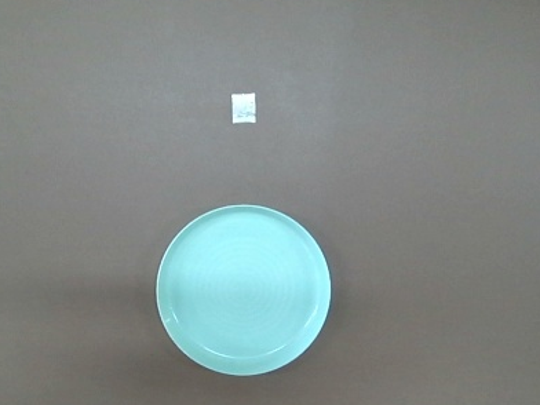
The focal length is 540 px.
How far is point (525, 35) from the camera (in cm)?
53.7
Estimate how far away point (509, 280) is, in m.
0.580
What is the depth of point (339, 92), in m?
0.546
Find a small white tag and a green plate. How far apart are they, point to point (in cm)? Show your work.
Small white tag: at (241, 101), depth ≈ 54.8 cm
Green plate: at (241, 289), depth ≈ 58.1 cm
Difference in the image plane ≈ 19.5 cm
Depth difference = 58.1 - 54.8 = 3.3 cm
Straight-line distance = √(difference in the image plane² + depth difference²) = √(19.5² + 3.3²) = 19.8 cm
